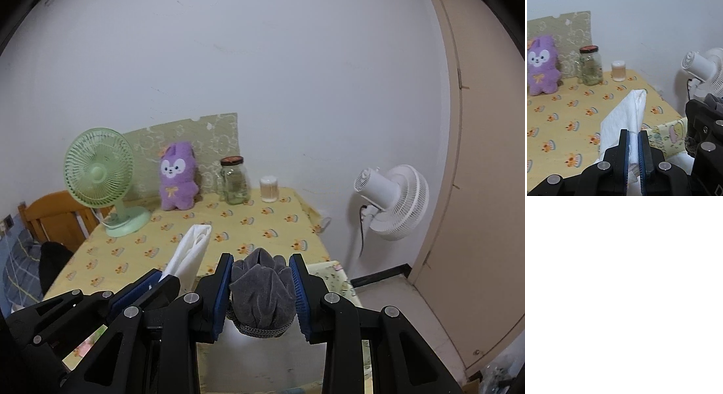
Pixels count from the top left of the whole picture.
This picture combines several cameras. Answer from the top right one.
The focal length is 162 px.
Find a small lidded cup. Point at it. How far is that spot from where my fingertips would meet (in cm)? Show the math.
Where the fingertips would meet: at (631, 134), depth ≈ 13.1 cm
Small lidded cup: at (618, 70), depth ≈ 60.8 cm
Ahead = object depth − fingertip depth = 60.8 − 13.1 = 47.7 cm
Right of the fingertips ≈ -4.8 cm
Down from the fingertips ≈ -11.7 cm
Straight-line distance = √(ahead² + right² + down²) = √(47.7² + (-4.8)² + (-11.7)²) = 49.3 cm
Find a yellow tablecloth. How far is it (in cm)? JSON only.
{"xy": [538, 132], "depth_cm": 36.3}
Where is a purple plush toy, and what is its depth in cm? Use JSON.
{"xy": [542, 66], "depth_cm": 50.6}
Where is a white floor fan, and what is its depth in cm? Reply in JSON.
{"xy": [711, 72], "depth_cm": 68.1}
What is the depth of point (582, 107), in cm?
47.0
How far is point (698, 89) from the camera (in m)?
0.742
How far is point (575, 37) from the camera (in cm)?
60.0
